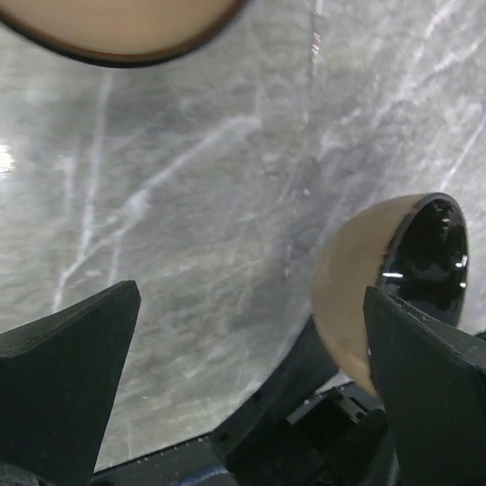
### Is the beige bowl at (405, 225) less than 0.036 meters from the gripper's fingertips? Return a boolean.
false

